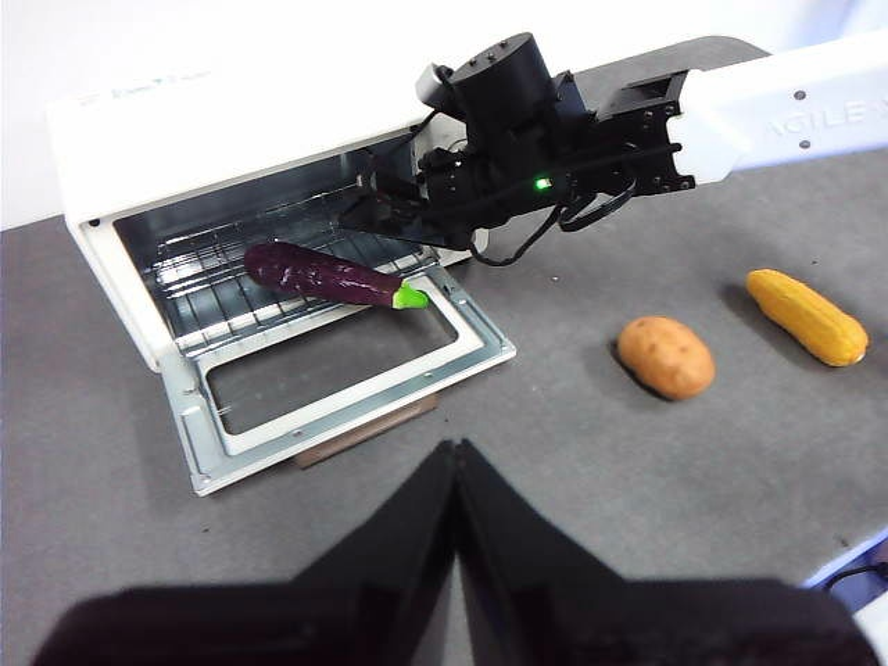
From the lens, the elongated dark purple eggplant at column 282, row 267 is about 56.4 centimeters away.
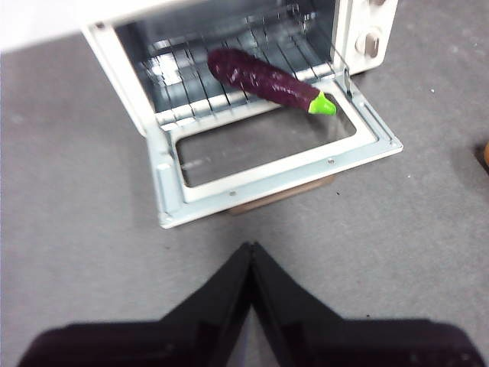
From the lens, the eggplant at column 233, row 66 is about 42.0 centimeters away.
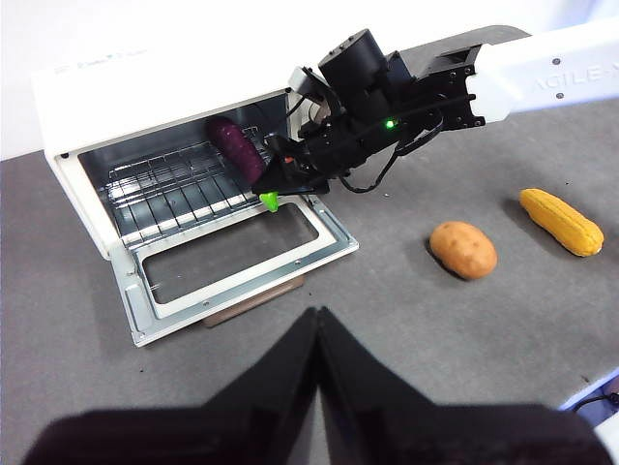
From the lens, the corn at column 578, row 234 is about 58.9 centimeters away.
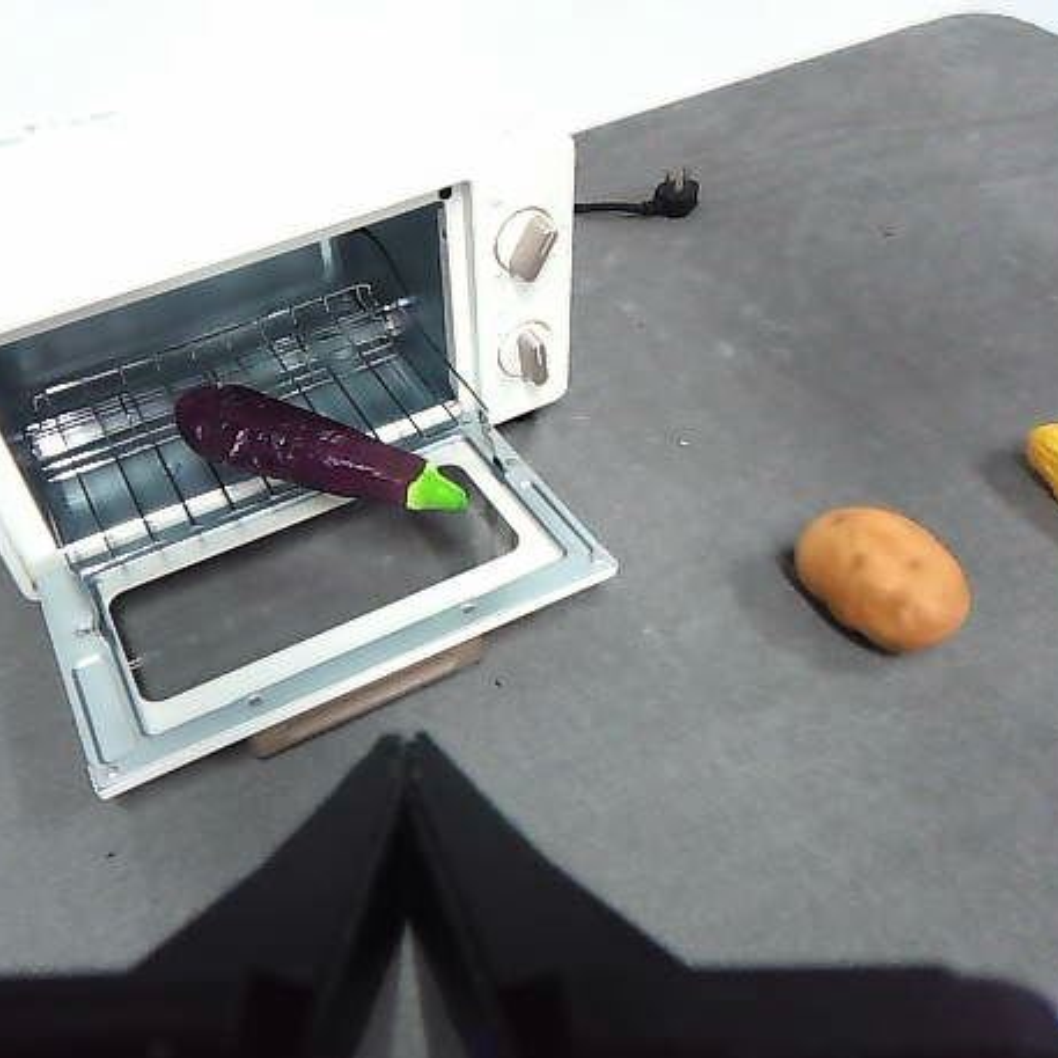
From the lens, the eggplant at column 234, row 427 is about 57.4 centimeters away.
